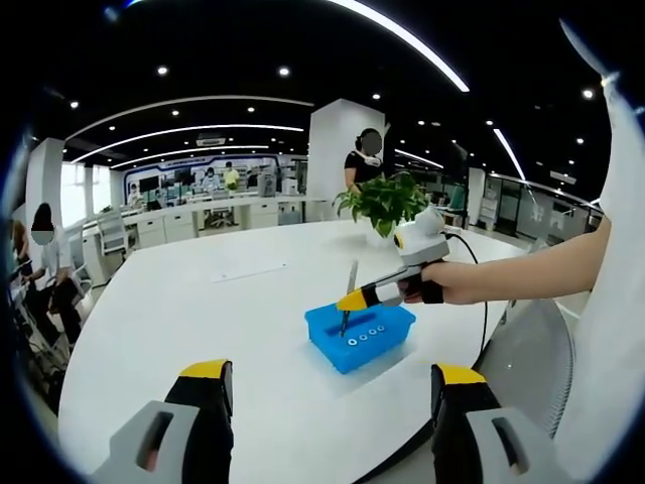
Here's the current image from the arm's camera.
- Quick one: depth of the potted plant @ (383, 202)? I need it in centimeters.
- ~76.0 centimetres
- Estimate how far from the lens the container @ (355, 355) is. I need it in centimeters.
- ~28.3 centimetres
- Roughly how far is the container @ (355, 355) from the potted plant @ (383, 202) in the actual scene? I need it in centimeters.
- ~61.3 centimetres
